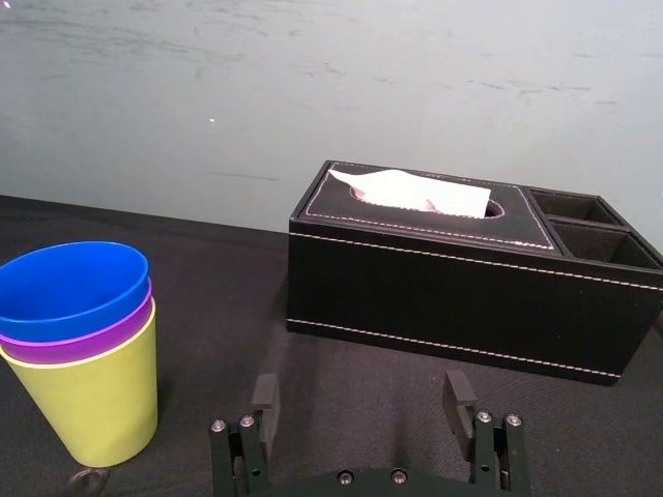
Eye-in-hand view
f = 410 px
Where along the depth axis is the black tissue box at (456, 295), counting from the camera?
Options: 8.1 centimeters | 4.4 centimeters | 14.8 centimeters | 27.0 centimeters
27.0 centimeters
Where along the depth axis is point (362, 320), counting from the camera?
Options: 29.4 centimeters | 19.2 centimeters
29.4 centimeters
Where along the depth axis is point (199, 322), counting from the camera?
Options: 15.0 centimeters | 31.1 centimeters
31.1 centimeters
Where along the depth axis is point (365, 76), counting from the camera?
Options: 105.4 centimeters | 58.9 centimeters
58.9 centimeters
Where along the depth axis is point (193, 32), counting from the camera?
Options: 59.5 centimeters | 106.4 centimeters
59.5 centimeters
